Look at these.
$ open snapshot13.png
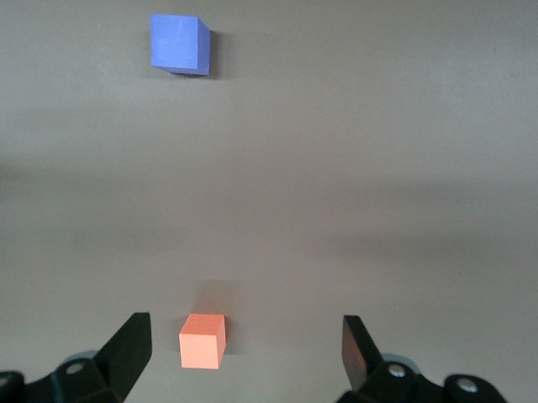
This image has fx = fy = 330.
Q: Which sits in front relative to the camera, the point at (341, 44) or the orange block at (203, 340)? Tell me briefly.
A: It's the point at (341, 44).
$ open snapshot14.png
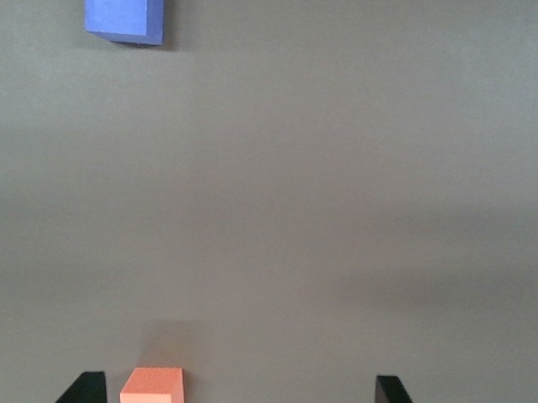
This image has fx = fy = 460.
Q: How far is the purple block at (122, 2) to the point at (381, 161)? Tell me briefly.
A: Straight line: 12.4 inches.
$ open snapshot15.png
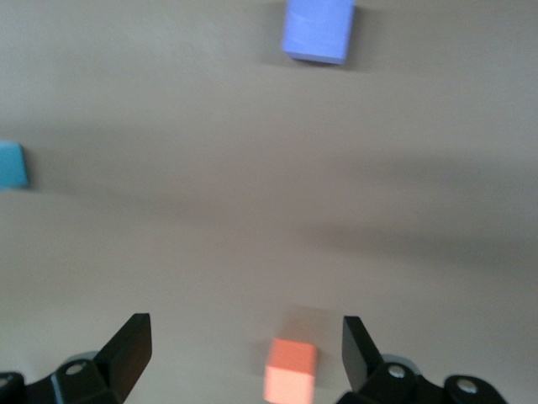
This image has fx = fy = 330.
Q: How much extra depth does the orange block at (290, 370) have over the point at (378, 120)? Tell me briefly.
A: Something like 2.7 inches.
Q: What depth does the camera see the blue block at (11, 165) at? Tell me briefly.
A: Looks like 18.2 inches.
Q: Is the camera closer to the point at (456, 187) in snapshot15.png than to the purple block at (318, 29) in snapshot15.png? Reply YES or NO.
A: NO.
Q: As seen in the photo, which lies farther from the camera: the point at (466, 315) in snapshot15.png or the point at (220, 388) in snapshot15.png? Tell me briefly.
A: The point at (220, 388) in snapshot15.png is further away.
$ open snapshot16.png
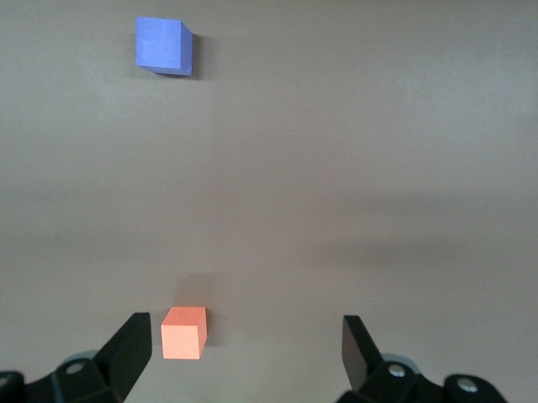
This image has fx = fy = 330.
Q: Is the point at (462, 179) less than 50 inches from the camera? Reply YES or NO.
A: YES.
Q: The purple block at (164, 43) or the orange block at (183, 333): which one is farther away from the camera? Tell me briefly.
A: It would be the orange block.
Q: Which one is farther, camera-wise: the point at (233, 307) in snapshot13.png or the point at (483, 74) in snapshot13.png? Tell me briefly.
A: The point at (233, 307) in snapshot13.png is more distant.
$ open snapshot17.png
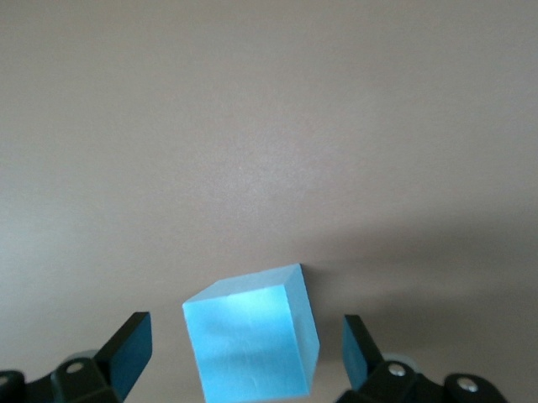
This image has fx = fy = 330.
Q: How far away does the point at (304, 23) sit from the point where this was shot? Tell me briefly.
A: It's roughly 9.0 inches from the lens.
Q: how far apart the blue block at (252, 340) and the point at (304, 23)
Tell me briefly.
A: Roughly 8.2 inches in a straight line.
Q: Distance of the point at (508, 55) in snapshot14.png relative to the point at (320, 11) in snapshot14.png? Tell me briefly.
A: I'd say 8.3 inches.
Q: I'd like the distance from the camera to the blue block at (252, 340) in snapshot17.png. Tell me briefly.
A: I'd estimate 6.2 inches.
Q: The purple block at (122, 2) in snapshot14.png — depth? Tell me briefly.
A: I'd estimate 17.3 inches.
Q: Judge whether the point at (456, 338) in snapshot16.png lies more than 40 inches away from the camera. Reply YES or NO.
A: NO.
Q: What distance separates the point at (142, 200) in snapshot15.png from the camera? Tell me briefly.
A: Approximately 18.1 inches.
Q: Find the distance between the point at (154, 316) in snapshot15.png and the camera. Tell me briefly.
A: About 20.6 inches.
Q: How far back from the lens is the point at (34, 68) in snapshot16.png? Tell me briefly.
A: About 19.3 inches.
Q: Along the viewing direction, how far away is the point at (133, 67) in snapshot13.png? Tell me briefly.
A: Around 18.4 inches.
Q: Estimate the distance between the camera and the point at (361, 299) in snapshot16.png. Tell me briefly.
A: I'd say 22.6 inches.
